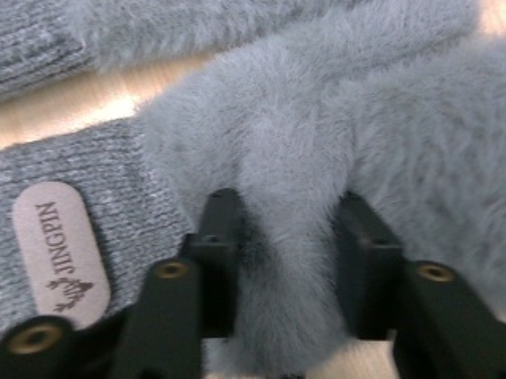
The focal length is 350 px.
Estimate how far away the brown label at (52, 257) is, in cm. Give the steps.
Physical span ~ 2.6 cm
Edge pixels: (25, 265), (97, 245)
Span in pixels = sqrt((97 - 25)**2 + (265 - 245)**2) = 75 px
Depth = focal length * physical span / span in pixels = 350 * 2.6 / 75 = 12.1 cm
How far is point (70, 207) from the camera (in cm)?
11.9
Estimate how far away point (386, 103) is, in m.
0.09
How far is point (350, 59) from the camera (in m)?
0.10
